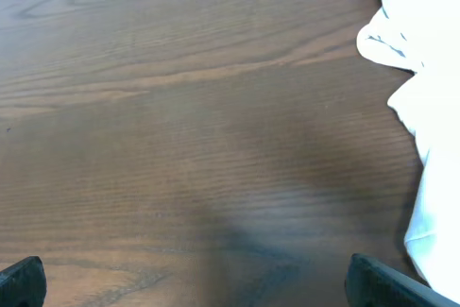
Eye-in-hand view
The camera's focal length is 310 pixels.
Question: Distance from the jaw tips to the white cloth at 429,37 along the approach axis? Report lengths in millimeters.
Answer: About 182 millimeters

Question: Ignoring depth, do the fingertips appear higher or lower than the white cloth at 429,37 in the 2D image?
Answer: Lower

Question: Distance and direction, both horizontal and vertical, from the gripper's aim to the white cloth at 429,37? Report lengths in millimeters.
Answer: Right by 179 millimeters, up by 66 millimeters

